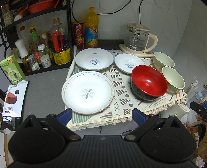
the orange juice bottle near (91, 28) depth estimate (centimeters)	46
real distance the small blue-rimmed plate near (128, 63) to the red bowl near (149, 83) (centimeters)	17
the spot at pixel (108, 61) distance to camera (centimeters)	50
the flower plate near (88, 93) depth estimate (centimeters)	38
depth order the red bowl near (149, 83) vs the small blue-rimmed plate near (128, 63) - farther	small blue-rimmed plate
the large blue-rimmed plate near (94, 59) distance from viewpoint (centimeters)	52
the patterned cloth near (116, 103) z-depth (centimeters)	36
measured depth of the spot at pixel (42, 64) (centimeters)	44
